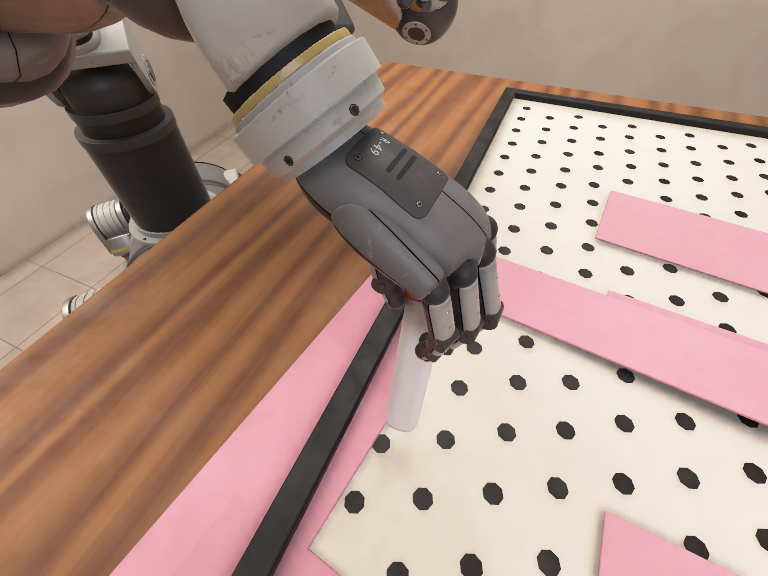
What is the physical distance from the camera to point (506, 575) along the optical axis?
271 mm

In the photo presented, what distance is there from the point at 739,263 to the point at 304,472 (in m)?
0.581

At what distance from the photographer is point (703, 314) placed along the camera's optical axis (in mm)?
423

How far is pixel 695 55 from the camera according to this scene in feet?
5.853

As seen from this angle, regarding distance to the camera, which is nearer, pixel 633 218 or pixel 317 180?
pixel 317 180

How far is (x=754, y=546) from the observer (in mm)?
280

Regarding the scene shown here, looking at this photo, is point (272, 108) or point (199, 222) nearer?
point (272, 108)

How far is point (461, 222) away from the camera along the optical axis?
15.4 cm

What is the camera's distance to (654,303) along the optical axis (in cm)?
43.4

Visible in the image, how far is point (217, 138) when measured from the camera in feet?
7.333

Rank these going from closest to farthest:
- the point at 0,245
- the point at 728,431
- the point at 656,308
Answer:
the point at 728,431 → the point at 656,308 → the point at 0,245

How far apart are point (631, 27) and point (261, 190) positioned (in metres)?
2.195

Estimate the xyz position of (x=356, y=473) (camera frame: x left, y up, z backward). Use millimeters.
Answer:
(24, -163, -317)

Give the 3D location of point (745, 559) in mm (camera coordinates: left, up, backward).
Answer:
(-275, -207, -275)

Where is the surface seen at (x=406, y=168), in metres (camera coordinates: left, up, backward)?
(-0.009, 0.049, -0.150)

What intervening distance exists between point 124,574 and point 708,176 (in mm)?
905

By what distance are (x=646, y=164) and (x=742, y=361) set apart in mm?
404

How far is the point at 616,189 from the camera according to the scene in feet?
1.917

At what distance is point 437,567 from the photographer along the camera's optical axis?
10.81 inches

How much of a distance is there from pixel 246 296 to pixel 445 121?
557 millimetres

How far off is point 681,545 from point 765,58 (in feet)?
8.063

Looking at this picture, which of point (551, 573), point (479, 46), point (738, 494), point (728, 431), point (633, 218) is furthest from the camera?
point (479, 46)

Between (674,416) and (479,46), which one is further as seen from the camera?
(479,46)
